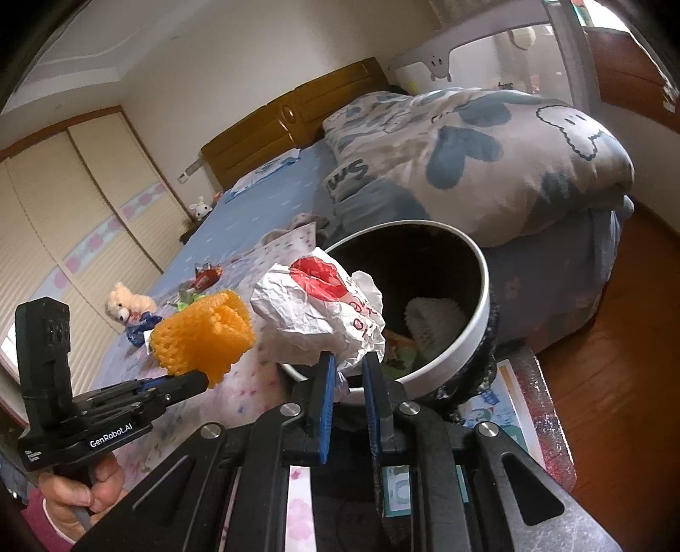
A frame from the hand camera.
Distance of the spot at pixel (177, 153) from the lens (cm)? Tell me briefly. 198.0cm or so.
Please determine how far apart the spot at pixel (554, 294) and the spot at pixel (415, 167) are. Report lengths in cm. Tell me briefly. They're about 37.2cm apart.
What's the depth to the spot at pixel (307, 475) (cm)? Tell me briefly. Estimated at 16.4cm.
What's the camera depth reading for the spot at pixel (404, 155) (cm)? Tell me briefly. That's 37.1cm.
